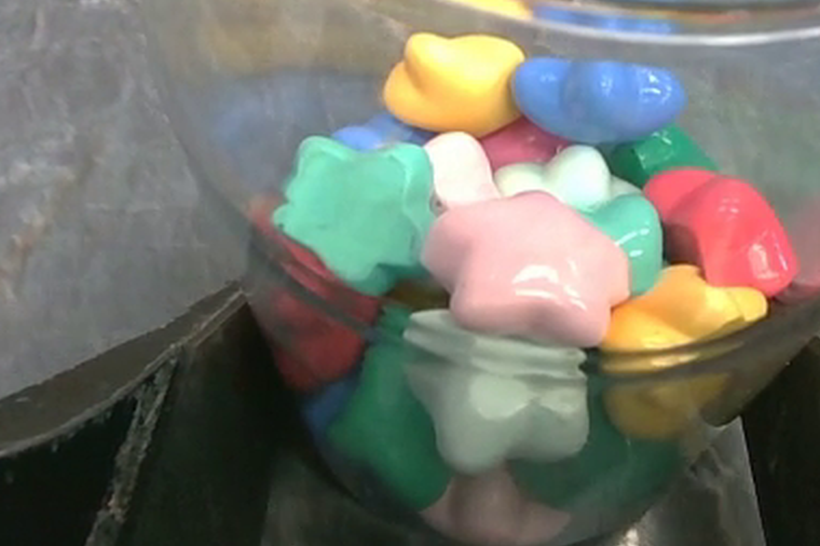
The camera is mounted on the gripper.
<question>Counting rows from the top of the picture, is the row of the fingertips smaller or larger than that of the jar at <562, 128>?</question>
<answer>larger</answer>
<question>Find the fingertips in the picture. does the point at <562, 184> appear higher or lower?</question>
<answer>higher</answer>
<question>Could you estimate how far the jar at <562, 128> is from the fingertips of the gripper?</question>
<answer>5 centimeters</answer>
